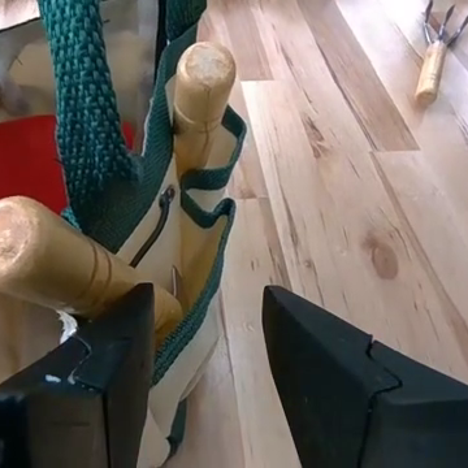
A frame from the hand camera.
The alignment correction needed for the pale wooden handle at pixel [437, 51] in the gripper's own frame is 24 cm to the right and 9 cm up.
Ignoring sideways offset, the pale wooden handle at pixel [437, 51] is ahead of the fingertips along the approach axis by 34 cm.
